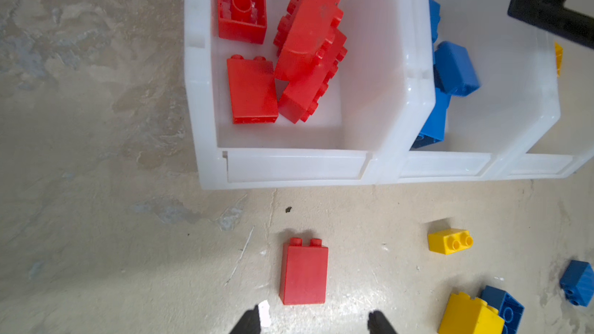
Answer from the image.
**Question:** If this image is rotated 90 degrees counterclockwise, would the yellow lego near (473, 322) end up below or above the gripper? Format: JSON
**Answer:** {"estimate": "above"}

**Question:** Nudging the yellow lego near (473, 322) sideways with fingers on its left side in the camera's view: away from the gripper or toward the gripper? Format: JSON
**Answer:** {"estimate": "away from the gripper"}

